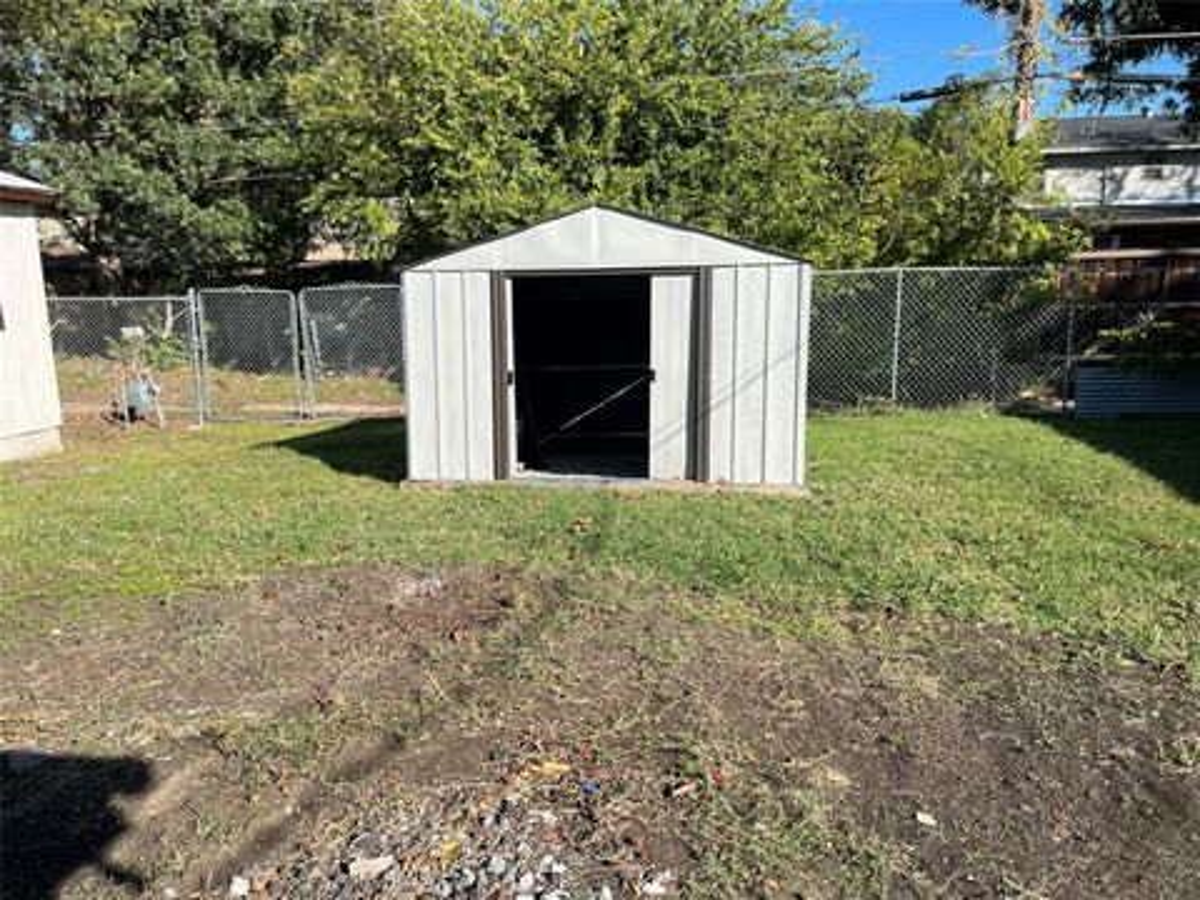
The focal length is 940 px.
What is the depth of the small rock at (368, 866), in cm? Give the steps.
Edge pixels: (346, 867), (396, 863)
Actual size: about 14.8 cm
Size in pixels = sqrt((396 - 346)^2 + (867 - 863)^2) = 50 px
Depth = focal length * actual size / size in pixels = 940 * 14.8 / 50 = 278.2 cm
